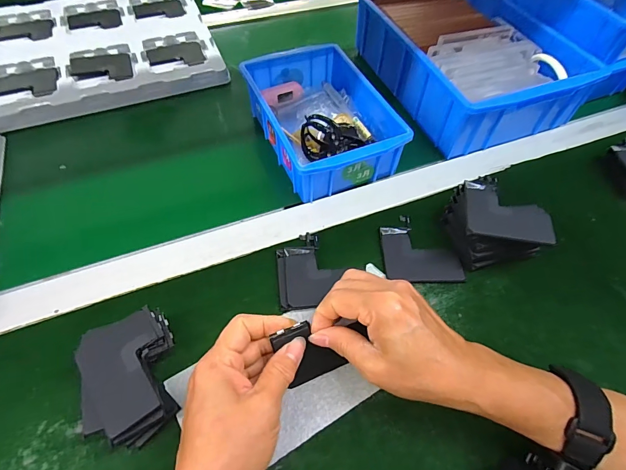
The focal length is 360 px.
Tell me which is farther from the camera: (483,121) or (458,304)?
(483,121)

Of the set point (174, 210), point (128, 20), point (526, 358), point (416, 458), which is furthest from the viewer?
point (128, 20)

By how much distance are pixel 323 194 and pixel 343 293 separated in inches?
6.80

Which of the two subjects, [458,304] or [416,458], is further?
[458,304]

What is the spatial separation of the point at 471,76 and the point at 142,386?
1.482ft

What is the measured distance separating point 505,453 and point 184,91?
0.543 m

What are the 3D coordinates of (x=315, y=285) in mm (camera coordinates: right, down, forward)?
(3, 47, 333)

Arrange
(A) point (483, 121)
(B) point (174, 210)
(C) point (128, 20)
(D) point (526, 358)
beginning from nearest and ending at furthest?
(D) point (526, 358)
(A) point (483, 121)
(B) point (174, 210)
(C) point (128, 20)

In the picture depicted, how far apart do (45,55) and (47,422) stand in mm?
504

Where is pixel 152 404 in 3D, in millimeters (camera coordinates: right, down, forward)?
(-112, 120, 259)

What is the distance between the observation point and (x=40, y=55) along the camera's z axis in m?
0.534

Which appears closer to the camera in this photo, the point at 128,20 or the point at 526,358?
the point at 526,358

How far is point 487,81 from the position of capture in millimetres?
418

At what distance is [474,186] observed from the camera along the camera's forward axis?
0.353m

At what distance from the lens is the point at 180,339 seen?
311 mm

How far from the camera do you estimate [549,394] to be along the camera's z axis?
0.225 metres

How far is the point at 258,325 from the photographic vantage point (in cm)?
26.3

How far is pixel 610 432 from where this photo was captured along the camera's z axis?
21.6 cm

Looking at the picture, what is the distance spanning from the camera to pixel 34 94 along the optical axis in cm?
48.9

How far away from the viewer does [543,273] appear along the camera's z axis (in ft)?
1.153

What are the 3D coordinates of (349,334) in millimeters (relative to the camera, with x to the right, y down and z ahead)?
(27, 73, 262)

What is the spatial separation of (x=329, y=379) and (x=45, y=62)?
1.895 ft

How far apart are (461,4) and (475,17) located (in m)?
0.038
